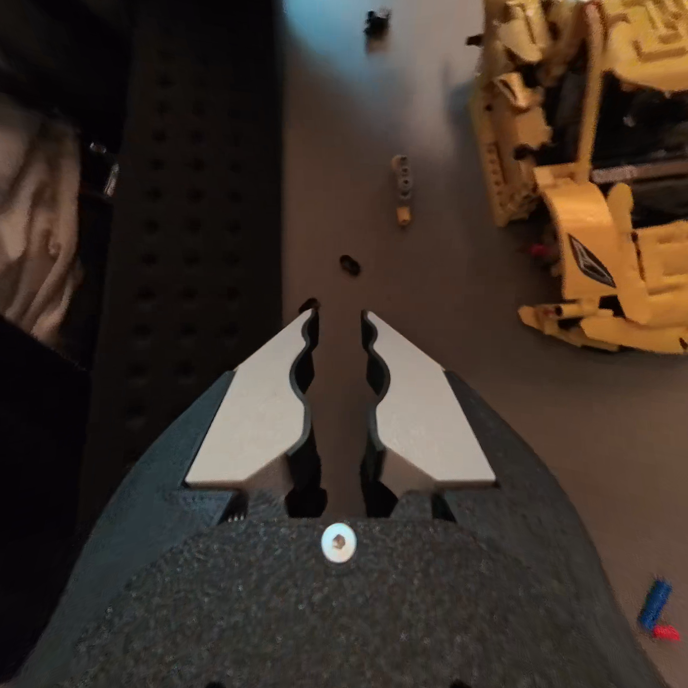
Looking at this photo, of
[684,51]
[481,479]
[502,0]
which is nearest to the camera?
[481,479]

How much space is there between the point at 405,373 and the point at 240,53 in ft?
0.842

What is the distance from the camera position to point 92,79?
0.227 m

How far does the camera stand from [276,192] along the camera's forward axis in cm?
19.3

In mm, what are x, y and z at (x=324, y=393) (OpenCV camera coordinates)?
(-12, 30, 175)

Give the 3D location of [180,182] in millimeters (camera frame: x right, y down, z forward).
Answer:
(-102, -100, 179)

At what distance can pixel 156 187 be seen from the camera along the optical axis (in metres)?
0.178

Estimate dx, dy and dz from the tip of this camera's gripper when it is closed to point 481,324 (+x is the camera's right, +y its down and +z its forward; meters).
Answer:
(0.085, 0.003, 0.025)

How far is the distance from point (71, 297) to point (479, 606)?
29.5 centimetres

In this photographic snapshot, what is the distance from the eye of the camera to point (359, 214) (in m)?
0.196

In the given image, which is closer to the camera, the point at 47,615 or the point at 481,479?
the point at 481,479

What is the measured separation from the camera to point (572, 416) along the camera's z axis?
16.4cm

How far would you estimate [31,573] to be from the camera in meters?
0.173

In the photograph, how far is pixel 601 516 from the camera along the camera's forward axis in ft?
0.504

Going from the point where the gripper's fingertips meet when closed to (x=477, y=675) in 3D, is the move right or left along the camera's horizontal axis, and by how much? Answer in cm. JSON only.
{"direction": "right", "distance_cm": 1.8}

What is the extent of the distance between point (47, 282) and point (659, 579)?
408 mm

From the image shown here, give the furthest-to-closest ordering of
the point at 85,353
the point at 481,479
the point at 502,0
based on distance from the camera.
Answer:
1. the point at 85,353
2. the point at 502,0
3. the point at 481,479

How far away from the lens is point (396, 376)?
0.093 metres

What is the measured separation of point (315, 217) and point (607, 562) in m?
0.258

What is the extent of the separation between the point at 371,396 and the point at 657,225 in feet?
0.572

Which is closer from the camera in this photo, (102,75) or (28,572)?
(28,572)

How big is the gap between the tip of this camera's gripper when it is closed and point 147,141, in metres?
0.172

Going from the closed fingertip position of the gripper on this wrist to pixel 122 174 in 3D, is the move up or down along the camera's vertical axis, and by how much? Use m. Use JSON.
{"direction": "up", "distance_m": 0.090}

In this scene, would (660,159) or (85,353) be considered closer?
(660,159)

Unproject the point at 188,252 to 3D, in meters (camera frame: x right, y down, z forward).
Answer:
(-0.092, -0.054, 0.171)

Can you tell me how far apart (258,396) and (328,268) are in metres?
0.125

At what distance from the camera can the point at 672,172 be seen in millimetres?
142
